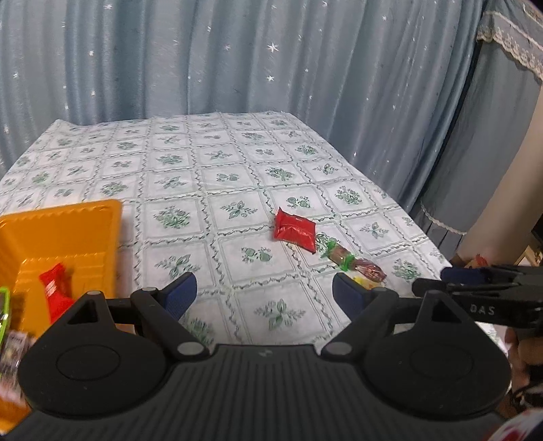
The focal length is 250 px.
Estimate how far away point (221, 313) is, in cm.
25.5
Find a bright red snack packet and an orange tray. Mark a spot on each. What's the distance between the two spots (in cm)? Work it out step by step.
Bright red snack packet: at (293, 228), depth: about 33.4 cm
Orange tray: at (80, 234), depth: about 26.0 cm
Gap across the image: about 27.3 cm
Depth gap = 33.4 - 26.0 = 7.4 cm
Straight-line distance = sqrt(gap across the image^2 + depth gap^2) = sqrt(27.3^2 + 7.4^2) = 28.3 cm
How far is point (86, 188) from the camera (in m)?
0.369
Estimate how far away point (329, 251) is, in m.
0.343
